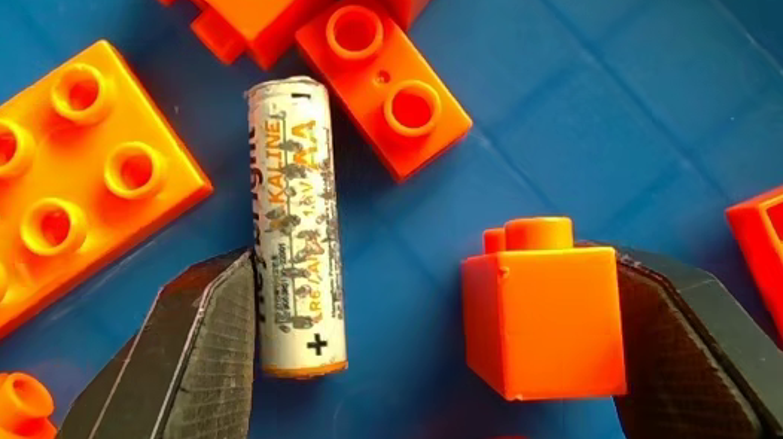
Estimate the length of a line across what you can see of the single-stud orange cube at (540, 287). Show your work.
Real size ~ 2.5 cm
Edge pixels: (535, 217), (548, 399)
Apparent size = sqrt((548 - 535)**2 + (399 - 217)**2) = 182 px
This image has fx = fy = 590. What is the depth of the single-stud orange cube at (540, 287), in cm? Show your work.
Depth = focal length * real size / apparent size = 590 * 2.5 / 182 = 8.1 cm
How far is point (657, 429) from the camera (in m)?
0.08
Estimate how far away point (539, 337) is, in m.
0.08
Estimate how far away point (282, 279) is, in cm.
9.4
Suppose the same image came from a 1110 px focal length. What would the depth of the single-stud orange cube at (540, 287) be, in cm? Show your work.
Depth = focal length * real size / apparent size = 1110 * 2.5 / 182 = 15.2 cm
